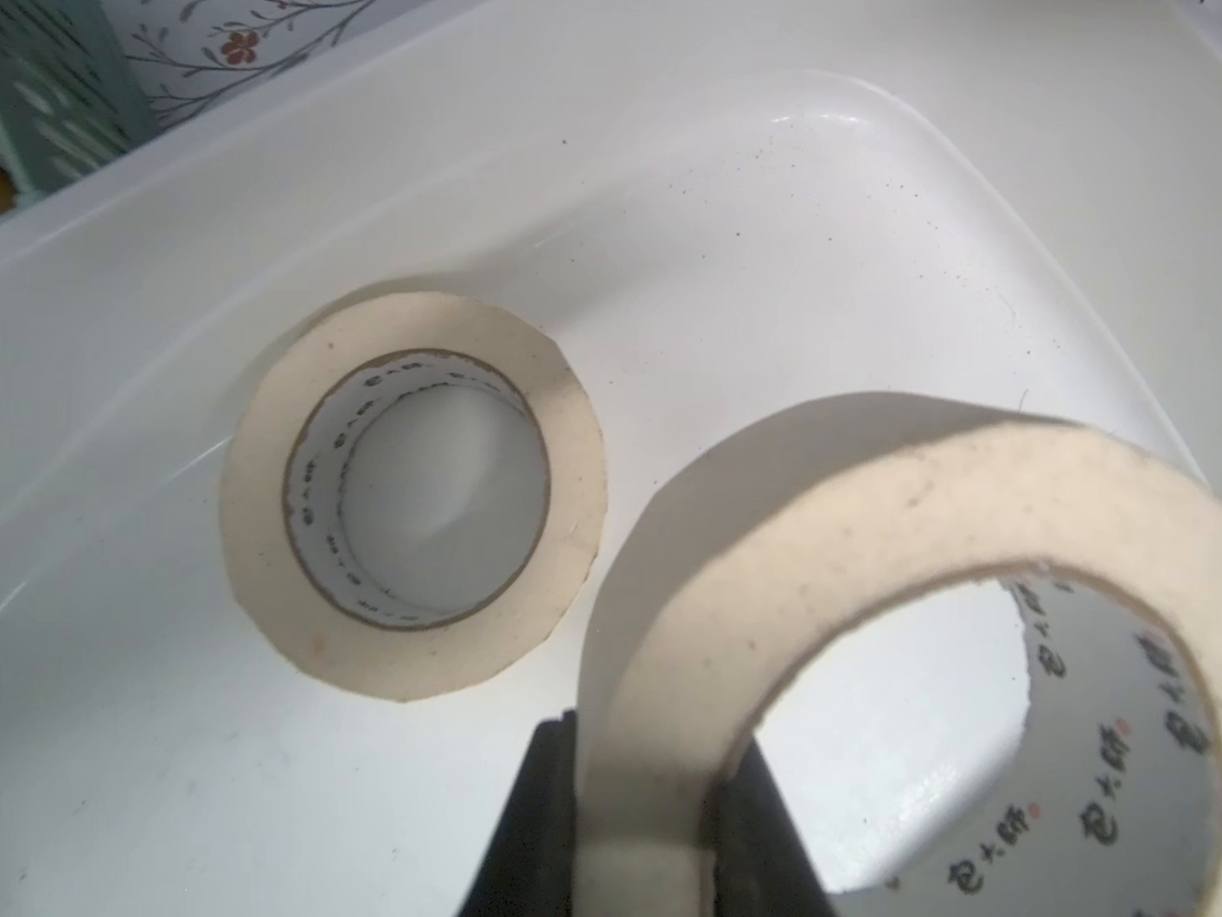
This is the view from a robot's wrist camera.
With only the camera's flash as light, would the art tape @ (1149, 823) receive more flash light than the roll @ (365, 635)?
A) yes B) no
A
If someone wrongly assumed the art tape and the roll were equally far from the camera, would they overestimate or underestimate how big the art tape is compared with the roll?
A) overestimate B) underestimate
A
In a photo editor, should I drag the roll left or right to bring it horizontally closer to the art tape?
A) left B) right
B
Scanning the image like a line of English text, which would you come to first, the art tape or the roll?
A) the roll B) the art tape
A
